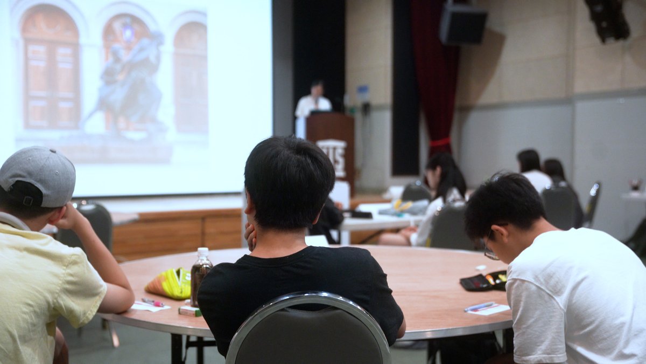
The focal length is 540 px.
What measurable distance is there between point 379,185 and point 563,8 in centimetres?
342

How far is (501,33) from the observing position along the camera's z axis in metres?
7.86

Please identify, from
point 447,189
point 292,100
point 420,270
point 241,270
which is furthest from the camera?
point 292,100

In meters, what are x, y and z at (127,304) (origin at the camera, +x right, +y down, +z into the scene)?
(-0.53, 0.33, 1.47)

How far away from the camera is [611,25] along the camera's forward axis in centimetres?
621

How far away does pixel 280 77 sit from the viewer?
735cm

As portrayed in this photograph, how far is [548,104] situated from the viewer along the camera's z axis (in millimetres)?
7426

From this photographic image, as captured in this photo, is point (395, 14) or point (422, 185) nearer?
point (422, 185)

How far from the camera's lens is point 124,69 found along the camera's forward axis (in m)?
5.38

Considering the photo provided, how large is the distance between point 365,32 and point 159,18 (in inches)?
138

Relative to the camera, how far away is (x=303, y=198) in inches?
44.1

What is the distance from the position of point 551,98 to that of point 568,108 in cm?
26

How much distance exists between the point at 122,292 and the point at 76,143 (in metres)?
4.27

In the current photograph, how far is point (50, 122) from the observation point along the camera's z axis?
5156mm

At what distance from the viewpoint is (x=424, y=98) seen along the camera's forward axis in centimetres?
814

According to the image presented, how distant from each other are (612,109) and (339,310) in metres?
6.67

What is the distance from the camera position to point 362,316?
990 mm

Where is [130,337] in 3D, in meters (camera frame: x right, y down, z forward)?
(-1.20, 0.96, 3.38)

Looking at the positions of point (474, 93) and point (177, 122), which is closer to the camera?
point (177, 122)

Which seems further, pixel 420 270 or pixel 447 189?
pixel 447 189

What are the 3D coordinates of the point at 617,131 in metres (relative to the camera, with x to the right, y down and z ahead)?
(3.54, -0.61, 6.55)

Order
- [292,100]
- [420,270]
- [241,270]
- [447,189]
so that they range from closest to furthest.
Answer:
[241,270], [420,270], [447,189], [292,100]

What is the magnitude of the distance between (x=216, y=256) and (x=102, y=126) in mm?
3563
